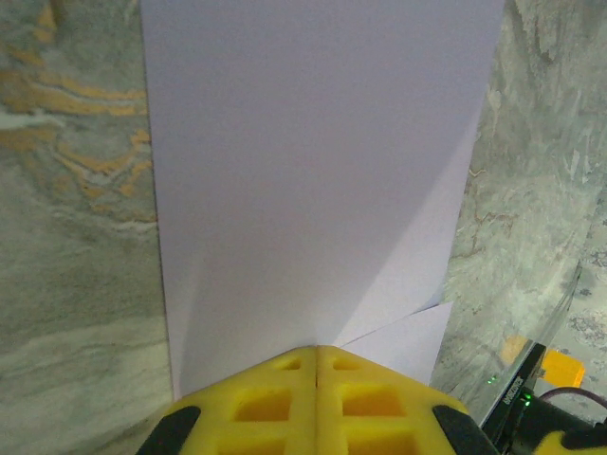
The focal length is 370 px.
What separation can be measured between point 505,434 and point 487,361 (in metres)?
0.142

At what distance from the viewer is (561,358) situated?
49.3 centimetres

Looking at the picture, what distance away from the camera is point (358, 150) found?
0.084 meters

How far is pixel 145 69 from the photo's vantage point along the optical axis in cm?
4.8

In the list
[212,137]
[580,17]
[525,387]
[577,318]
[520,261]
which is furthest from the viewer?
[577,318]

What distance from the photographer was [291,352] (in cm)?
8.6

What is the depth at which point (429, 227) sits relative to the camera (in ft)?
0.404

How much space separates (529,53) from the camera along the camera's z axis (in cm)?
14.6

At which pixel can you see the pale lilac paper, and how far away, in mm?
(313, 171), 76 mm

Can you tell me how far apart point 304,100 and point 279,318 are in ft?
0.149

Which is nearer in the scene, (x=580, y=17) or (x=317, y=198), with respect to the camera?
(x=317, y=198)

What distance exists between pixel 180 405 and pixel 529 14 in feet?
0.546

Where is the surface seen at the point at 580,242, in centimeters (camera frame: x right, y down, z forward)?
(34.1, 1.8, 46.0)

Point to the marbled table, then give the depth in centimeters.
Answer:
(66, 238), 4.7 centimeters

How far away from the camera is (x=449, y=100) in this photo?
0.109m

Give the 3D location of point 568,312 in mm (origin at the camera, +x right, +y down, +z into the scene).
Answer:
(422, 137, 597)

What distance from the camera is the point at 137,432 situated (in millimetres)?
63

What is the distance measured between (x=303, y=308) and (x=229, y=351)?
0.020m

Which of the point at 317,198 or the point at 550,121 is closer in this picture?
the point at 317,198
